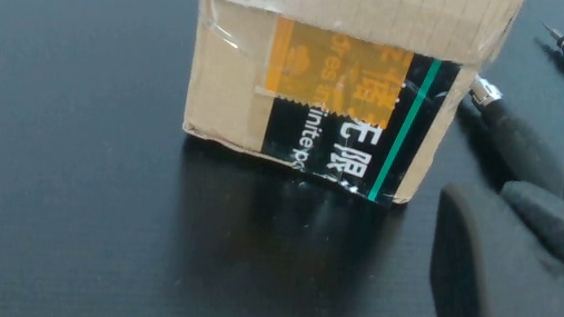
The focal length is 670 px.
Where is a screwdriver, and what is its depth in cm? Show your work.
Position in the image: (532, 161)
Endpoints: (510, 169), (541, 140)
Apparent size = √((541 - 510)² + (169 - 140)²) = 42 px
Real size ≈ 1.8 cm
Distance = focal length × real size / apparent size = 670 × 1.8 / 42 = 28.7 cm
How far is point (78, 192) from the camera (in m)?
0.272
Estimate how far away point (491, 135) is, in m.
0.323
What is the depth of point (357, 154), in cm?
27.6
